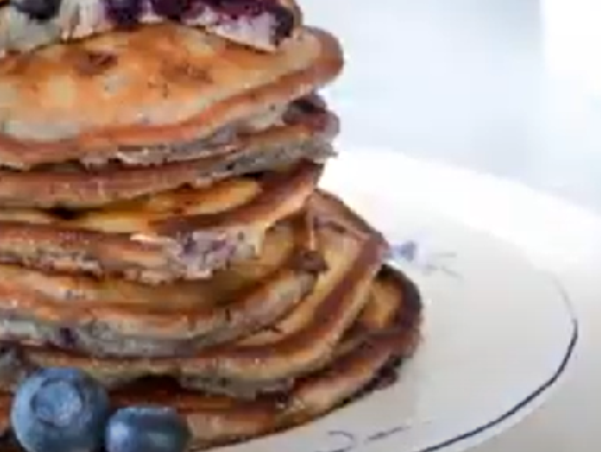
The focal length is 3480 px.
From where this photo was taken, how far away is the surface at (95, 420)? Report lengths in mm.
573 mm.
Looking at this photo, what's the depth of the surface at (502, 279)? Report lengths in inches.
25.8 in.
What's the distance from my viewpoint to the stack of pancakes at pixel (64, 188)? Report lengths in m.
0.581 m.
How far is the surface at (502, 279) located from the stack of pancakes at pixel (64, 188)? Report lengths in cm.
11.1 cm.
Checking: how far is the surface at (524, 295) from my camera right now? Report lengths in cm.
64.5 cm.
